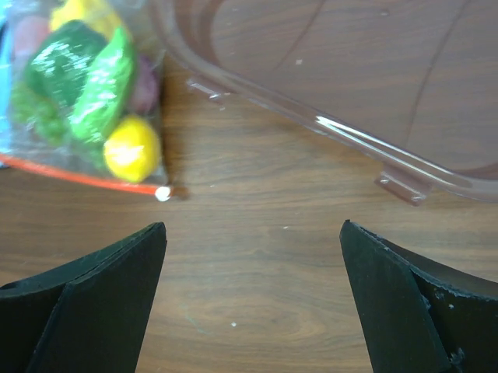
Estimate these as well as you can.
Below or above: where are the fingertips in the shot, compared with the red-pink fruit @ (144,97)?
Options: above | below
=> below
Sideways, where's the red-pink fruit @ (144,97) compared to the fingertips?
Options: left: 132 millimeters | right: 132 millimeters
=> left: 132 millimeters
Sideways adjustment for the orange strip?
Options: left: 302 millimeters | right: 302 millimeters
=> left: 302 millimeters
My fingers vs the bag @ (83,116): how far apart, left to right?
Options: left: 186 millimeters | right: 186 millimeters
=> left: 186 millimeters
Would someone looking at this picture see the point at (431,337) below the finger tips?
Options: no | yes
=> yes
